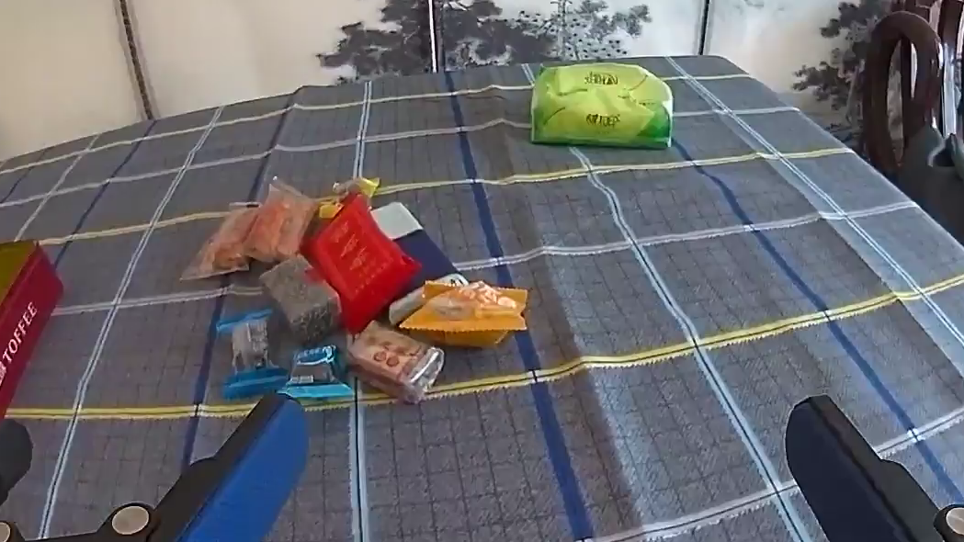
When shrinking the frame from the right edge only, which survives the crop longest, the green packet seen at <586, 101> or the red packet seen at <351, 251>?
the red packet

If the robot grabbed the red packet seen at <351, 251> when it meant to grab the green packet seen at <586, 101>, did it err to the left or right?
left

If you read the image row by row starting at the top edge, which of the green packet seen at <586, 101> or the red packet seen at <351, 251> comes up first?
the green packet

